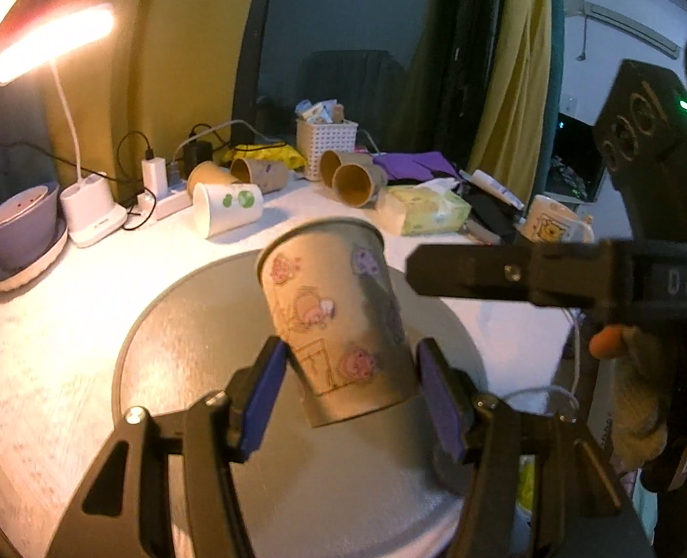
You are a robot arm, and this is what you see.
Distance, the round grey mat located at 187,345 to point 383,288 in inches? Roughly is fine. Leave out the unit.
7
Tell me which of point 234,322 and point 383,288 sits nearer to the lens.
point 383,288
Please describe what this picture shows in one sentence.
A two-jawed gripper holds a tan paper cup with cartoon drawings above a round grey surface on a white table, with more cups, a lit lamp and assorted household items in the background.
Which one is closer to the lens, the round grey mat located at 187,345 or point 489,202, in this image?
round grey mat located at 187,345
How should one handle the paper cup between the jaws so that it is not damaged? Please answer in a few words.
Grip it gently to avoid crushing.
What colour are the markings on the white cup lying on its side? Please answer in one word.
Green
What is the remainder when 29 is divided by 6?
The remainder is 5.
